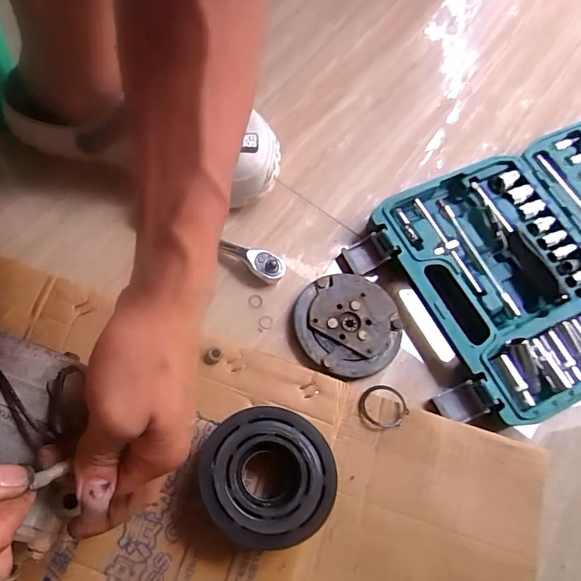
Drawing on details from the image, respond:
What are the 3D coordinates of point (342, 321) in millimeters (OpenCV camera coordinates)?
(44, 33, 432)

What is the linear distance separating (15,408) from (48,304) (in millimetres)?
165

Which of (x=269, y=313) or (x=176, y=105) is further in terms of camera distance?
(x=269, y=313)

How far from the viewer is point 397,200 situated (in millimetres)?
493

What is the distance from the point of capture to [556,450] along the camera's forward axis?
43.2cm

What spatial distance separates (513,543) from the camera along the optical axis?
0.352m

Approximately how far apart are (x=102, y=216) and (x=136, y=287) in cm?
24.2

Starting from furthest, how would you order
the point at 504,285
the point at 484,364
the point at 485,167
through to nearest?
the point at 485,167
the point at 504,285
the point at 484,364

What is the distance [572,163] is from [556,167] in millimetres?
27

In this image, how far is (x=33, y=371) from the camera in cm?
24.4

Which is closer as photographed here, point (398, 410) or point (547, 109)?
point (398, 410)

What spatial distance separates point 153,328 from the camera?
213 mm

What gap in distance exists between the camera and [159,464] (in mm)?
213

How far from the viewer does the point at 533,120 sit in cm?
62.6

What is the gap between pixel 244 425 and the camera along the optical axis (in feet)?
1.090

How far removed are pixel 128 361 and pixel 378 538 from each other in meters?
0.259

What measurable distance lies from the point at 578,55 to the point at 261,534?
68.8 centimetres

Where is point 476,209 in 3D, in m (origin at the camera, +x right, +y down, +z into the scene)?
(0.181, -0.075, 0.518)

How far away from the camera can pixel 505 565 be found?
34.3 cm

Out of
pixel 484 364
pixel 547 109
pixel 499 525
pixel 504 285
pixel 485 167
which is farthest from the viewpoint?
pixel 547 109

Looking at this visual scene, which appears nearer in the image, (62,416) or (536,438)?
(62,416)

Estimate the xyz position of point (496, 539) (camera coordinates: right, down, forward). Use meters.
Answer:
(0.153, 0.192, 0.352)

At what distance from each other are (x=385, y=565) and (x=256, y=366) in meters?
0.185
